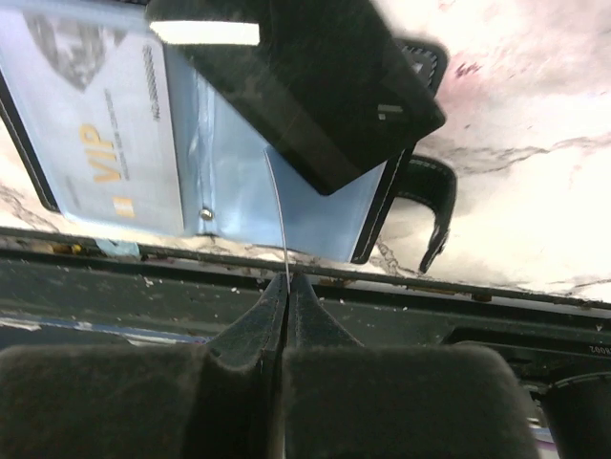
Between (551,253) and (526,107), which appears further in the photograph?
(551,253)

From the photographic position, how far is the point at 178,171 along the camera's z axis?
0.492ft

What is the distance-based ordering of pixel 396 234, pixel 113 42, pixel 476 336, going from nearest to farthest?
pixel 113 42 → pixel 396 234 → pixel 476 336

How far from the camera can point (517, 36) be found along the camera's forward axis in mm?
115

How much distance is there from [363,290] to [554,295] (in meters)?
0.10

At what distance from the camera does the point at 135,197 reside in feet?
0.53

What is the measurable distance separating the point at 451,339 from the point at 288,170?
0.16 metres

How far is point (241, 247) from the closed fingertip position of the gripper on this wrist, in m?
0.05

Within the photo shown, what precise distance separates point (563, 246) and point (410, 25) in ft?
0.41

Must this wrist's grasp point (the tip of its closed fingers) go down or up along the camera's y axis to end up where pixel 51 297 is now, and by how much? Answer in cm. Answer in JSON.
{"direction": "down", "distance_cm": 2.4}

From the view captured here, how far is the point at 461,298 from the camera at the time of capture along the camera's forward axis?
0.21m

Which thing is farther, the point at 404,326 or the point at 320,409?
the point at 404,326

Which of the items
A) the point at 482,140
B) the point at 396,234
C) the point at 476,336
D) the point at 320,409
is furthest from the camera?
the point at 476,336

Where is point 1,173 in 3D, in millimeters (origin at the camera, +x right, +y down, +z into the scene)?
(-142, -27, 171)

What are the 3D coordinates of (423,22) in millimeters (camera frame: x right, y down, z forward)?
(36, -64, 114)

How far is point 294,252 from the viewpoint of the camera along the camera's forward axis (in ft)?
0.62

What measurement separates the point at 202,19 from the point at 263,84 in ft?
0.08

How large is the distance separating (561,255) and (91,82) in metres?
0.21

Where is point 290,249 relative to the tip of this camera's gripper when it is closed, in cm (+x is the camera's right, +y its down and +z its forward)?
(-0.2, -1.1, 2.9)

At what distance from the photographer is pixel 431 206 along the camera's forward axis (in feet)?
0.51

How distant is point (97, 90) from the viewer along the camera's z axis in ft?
0.42

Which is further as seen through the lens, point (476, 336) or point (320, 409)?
point (476, 336)

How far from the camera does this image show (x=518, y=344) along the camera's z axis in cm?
22.6

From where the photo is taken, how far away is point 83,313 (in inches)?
9.92

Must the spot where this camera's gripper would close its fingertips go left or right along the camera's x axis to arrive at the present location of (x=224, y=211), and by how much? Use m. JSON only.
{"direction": "left", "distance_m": 0.031}

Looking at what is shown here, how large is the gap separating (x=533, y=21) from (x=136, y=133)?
0.14 m

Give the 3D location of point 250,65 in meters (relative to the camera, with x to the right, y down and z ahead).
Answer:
(-0.018, -0.052, 0.116)
